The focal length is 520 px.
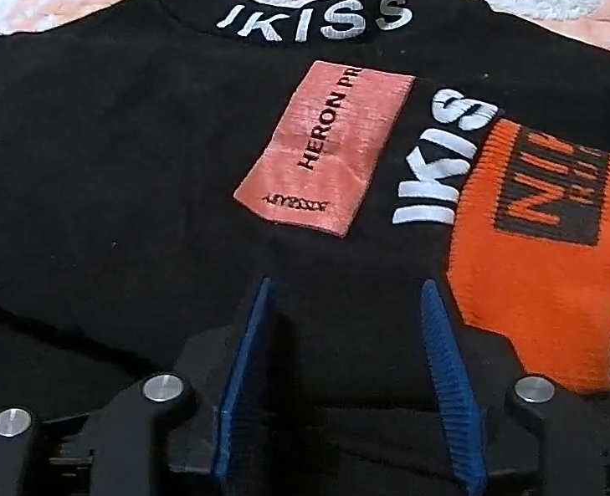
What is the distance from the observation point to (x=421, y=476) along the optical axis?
0.117m

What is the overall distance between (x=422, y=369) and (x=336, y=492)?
0.038 metres

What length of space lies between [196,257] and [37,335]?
6.5 cm

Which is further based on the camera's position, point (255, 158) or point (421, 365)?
point (255, 158)

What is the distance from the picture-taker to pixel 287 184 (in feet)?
0.542

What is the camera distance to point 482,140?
0.153m

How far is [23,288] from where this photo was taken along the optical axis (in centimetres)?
15.6

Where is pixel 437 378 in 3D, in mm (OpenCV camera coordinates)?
(27, 28, 103)

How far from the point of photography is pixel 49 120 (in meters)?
0.197

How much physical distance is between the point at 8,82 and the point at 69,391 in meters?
0.163

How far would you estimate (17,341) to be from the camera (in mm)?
157

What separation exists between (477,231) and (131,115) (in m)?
0.139

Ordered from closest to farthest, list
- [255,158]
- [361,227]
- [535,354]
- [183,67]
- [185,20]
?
[535,354], [361,227], [255,158], [183,67], [185,20]

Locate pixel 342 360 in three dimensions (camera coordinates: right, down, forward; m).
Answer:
(0.009, 0.029, 0.130)

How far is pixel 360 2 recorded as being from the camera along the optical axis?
0.690ft

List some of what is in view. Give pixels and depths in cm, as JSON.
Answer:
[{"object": "sweater", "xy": [150, 200], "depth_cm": 16.8}]

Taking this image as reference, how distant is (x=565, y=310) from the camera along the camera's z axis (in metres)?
0.121
